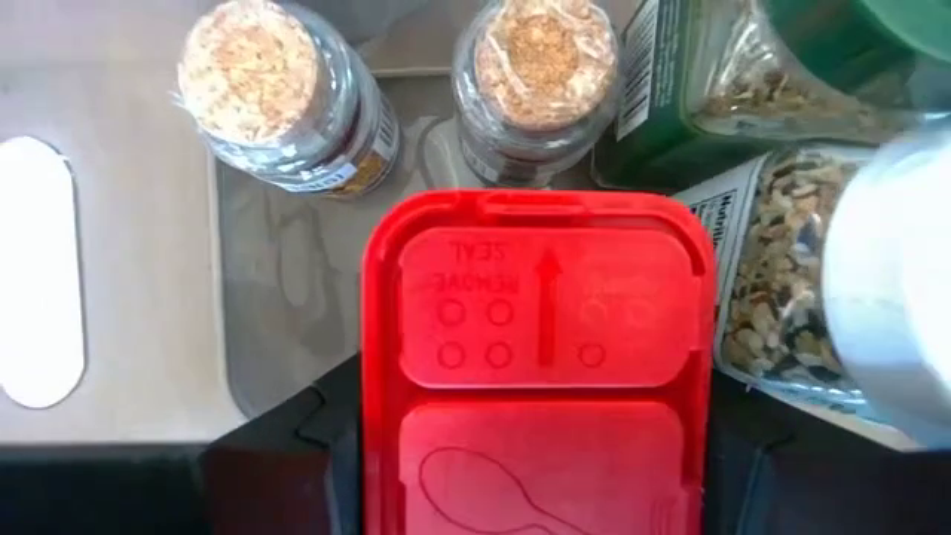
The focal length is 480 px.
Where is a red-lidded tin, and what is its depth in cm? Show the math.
Position in the image: (537, 342)
Opposite edges: (363, 362), (711, 362)
Size in pixels = 711 − 363 = 348 px
True size ≈ 4.8 cm
Depth = focal length × true size ÷ size in pixels = 480 × 4.8 ÷ 348 = 6.6 cm
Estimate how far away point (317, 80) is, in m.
0.099
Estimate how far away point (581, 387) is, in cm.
6.6
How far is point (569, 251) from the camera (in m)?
0.064
